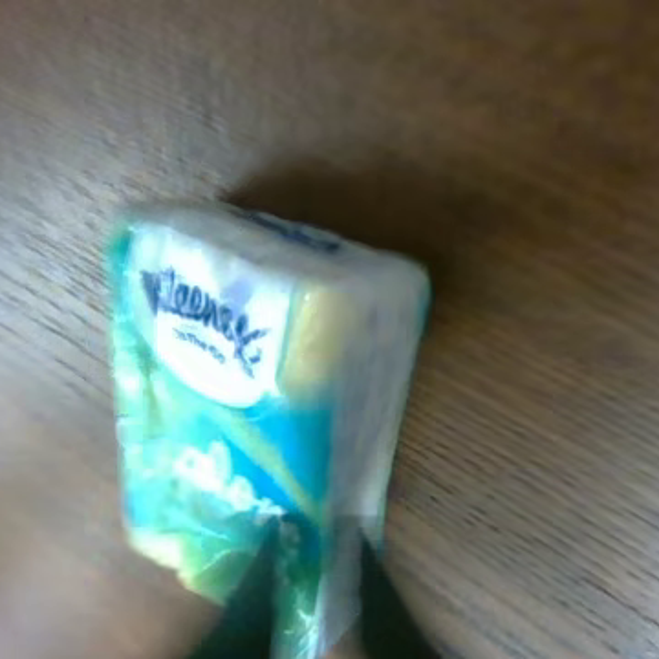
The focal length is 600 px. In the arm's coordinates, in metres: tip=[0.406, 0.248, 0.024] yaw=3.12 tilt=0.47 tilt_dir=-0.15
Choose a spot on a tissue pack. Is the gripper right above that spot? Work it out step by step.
Tissue pack: pixel (255, 431)
Going straight down, the gripper lands at: (311, 545)
Gap right in the image ≈ -0.004 m
Gap up in the image ≈ 0.026 m
Image right, in the arm's axes = (cos(yaw), sin(yaw)) = (cos(3.12), sin(3.12)) = (-1.000, 0.022)
Image up, in the arm's axes = (-sin(yaw), cos(yaw)) = (-0.022, -1.000)
Move = gap right · image right + gap up · image up = -0.004 · (-1.000, 0.022) + 0.026 · (-0.022, -1.000) = (0.003, -0.026) m
Goal = tip + move = (0.406, 0.248) + (0.003, -0.026) = (0.409, 0.222) m
Distance to move = √(0.003² + (-0.026)²) = 0.026 m
Lined up (within 0.02 m)? 0.026 ≥ 0.02, so no
